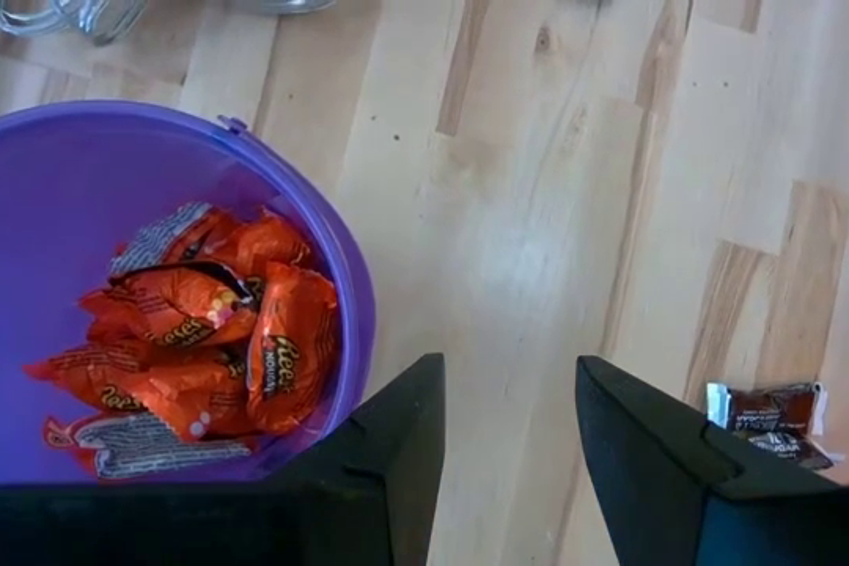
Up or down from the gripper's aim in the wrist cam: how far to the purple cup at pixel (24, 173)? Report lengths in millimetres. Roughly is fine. 34 up
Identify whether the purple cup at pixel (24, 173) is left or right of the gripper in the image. left
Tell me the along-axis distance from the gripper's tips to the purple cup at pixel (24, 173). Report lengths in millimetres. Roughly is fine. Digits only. 70
